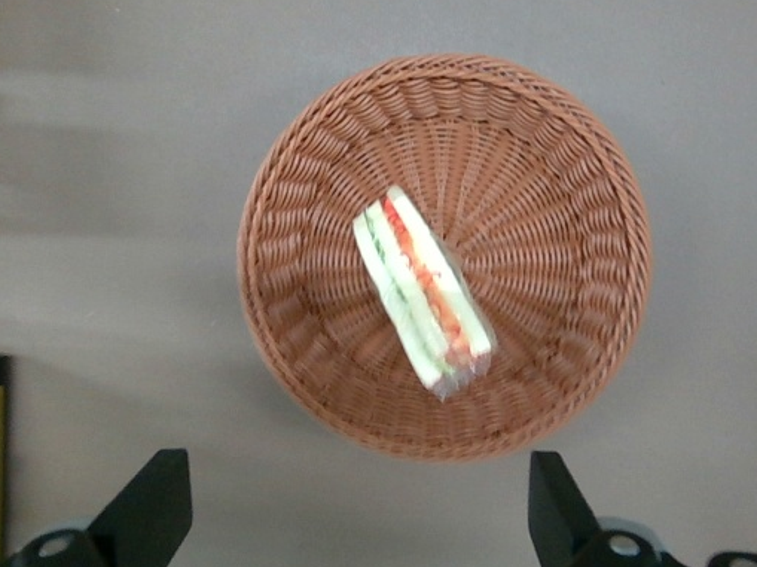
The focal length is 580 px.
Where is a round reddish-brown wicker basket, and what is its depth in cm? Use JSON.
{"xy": [552, 177], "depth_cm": 44.4}
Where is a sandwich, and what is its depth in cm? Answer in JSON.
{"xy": [421, 290], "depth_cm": 37.5}
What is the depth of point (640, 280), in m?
0.409
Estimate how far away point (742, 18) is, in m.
0.430
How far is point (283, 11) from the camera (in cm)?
43.9
